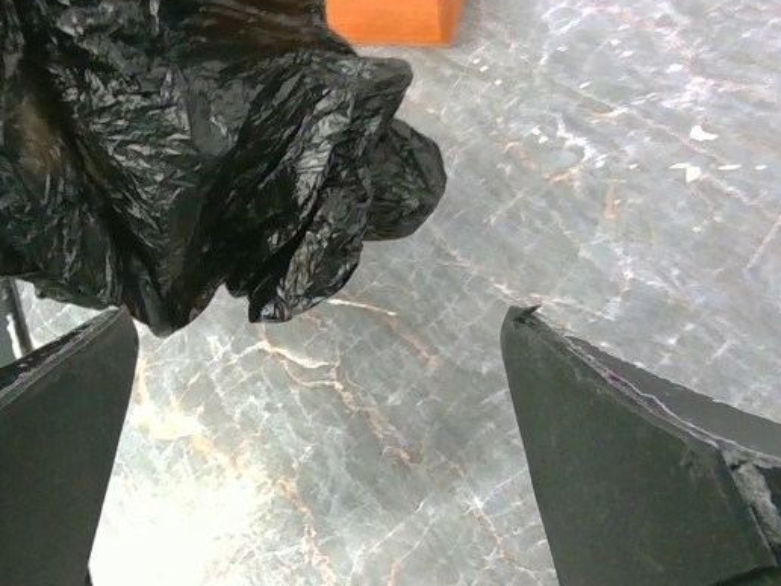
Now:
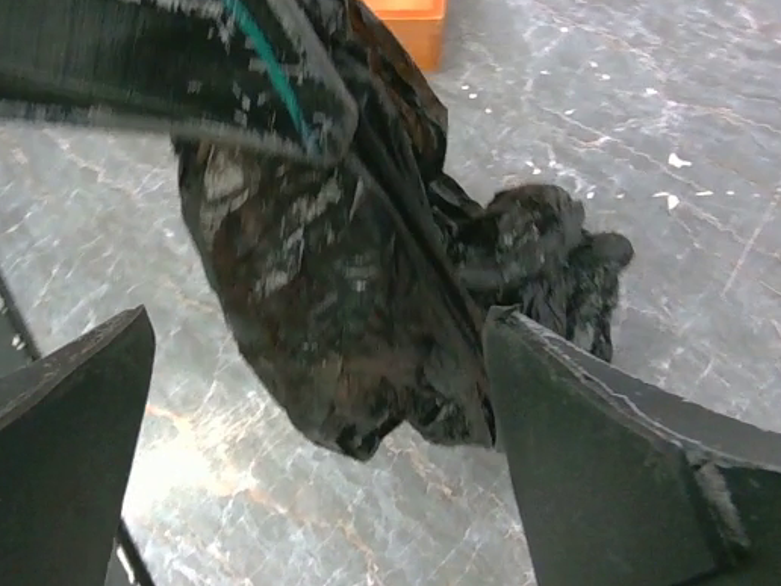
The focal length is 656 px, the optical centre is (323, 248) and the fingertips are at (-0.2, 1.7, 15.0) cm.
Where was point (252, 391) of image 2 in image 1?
[213, 336]
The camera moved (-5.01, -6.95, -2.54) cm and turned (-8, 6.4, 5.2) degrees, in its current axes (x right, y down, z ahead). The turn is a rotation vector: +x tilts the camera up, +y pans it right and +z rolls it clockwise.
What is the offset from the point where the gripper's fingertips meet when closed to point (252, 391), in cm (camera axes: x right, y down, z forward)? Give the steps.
In image 1: (213, 336)
Lens distortion: small
With the camera's turn undone = (213, 336) rotated by (8, -6.4, -5.2) degrees = (142, 258)
Disparity in y = 258 - 391 = -133 px
Pixels from centre = 258 - 248 = 10 px
Depth = (focal length * move down - pixels from centre * move ahead) / disparity = (656 * (-6.95) - 10 * (-2.54)) / (-133) = (-4559.2 - (-25.4)) / (-133) = -4533.8 / (-133) = 34.1 cm
Right of the camera = (x - centre x) * depth / focal length = (252 - 323) * 34.1 / 656 = -3.7 cm
Down from the camera = (y - centre y) * depth / focal length = (391 - 248) * 34.1 / 656 = 7.4 cm
Offset = (right, down, depth) - fingertips = (-3.7, 7.4, 34.1) - (-0.2, 1.7, 15.0) = (-3.5, 5.7, 19.1) cm
If I closed now, would that point be between the fingertips? no
